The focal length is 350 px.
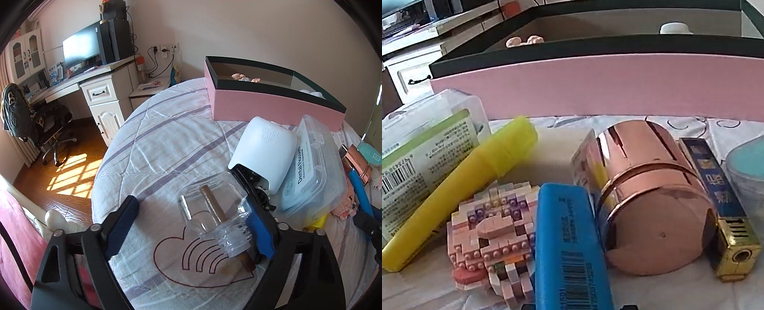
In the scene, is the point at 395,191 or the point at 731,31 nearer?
the point at 395,191

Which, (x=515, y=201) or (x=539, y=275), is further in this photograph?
(x=515, y=201)

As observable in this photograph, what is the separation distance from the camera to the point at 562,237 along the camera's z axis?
11.5cm

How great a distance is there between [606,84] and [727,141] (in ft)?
0.302

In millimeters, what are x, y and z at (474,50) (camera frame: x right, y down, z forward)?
(-98, -110, 337)

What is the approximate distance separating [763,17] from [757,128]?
0.124 m

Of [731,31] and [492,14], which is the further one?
[492,14]

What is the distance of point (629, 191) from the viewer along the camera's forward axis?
0.376 feet

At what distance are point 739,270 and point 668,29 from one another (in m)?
0.174

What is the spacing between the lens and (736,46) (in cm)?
19.8

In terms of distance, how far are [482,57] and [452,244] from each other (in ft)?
0.554

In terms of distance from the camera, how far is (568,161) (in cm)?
17.3

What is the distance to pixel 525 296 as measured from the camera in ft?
0.411

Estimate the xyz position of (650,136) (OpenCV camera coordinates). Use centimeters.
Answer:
(3.1, -0.8, 14.0)

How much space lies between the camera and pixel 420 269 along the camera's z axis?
0.149 m

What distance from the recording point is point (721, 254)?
0.376 feet

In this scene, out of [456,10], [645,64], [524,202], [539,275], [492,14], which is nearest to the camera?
[539,275]

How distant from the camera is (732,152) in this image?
13.8 cm

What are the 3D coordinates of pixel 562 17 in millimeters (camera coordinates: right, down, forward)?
(-14, -189, 448)

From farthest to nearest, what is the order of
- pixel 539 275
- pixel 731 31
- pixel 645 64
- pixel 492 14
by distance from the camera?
1. pixel 492 14
2. pixel 731 31
3. pixel 645 64
4. pixel 539 275

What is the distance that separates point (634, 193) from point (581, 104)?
5.99 inches

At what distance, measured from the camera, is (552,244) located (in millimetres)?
112
